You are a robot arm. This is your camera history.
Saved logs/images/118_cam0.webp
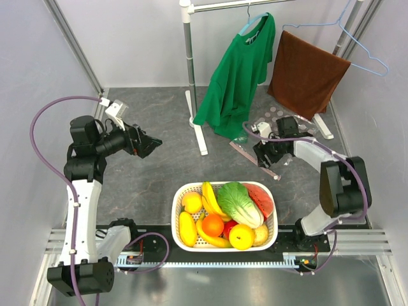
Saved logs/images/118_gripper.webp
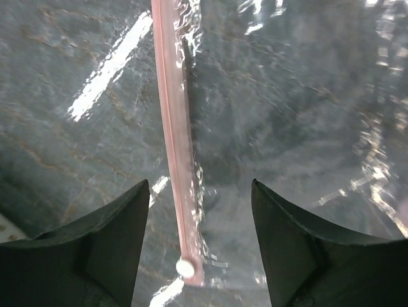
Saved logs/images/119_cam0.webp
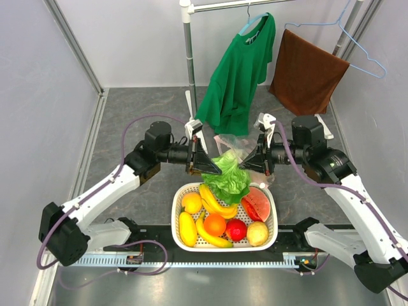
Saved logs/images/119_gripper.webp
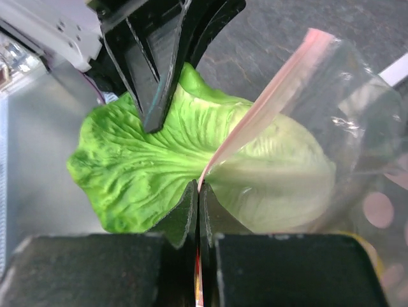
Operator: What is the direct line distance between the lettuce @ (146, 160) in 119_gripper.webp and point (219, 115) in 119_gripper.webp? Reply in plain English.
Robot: Going straight from the lettuce @ (146, 160) in 119_gripper.webp to point (219, 115) in 119_gripper.webp covers 2.2 inches.
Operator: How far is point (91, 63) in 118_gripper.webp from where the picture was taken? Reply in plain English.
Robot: The distance between the lens and point (91, 63) in 118_gripper.webp is 6.4 inches.
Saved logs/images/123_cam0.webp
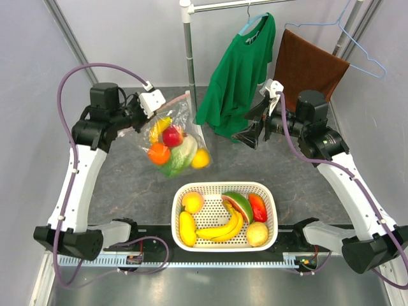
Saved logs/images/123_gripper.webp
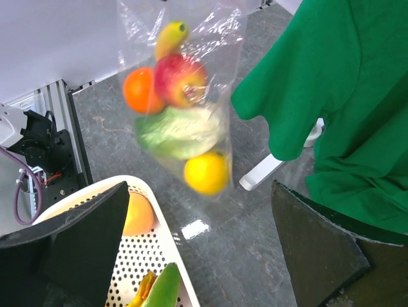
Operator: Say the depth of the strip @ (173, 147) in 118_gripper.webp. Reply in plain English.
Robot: The strip @ (173, 147) in 118_gripper.webp lies at roughly 6.9 inches from the camera.
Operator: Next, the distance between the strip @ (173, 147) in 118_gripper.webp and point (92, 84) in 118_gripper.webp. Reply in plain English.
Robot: In the real scene, the strip @ (173, 147) in 118_gripper.webp and point (92, 84) in 118_gripper.webp are separated by 2.7 inches, point to point.
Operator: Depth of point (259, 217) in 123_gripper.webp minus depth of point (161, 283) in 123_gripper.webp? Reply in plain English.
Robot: Taking point (161, 283) in 123_gripper.webp as the reference, point (259, 217) in 123_gripper.webp is farther away by 3.7 inches.
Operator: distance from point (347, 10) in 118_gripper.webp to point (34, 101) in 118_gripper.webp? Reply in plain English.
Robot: The direct distance between point (347, 10) in 118_gripper.webp and point (34, 101) in 118_gripper.webp works out to 8.2 inches.
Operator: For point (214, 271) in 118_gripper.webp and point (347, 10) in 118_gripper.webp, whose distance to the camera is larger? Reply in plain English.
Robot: Of point (214, 271) in 118_gripper.webp and point (347, 10) in 118_gripper.webp, the more remote from the camera is point (214, 271) in 118_gripper.webp.
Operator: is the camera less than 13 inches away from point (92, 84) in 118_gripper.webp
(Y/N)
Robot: Y
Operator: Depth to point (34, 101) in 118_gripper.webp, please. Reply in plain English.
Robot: From the lens, point (34, 101) in 118_gripper.webp is about 6.8 inches away.
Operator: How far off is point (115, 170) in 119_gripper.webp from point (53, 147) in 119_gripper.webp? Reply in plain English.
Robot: Measured in 3D, the distance from point (53, 147) in 119_gripper.webp to point (115, 170) in 119_gripper.webp is 22.5 inches.
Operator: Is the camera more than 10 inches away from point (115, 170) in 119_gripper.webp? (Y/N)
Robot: N
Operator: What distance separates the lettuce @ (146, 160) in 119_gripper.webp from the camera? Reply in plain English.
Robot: The lettuce @ (146, 160) in 119_gripper.webp appears at a camera distance of 6.6 inches.
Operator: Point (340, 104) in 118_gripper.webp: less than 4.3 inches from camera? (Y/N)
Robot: N
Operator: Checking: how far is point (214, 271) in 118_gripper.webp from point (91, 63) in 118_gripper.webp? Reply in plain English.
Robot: The real-world distance between point (214, 271) in 118_gripper.webp and point (91, 63) in 118_gripper.webp is approximately 7.1 inches.
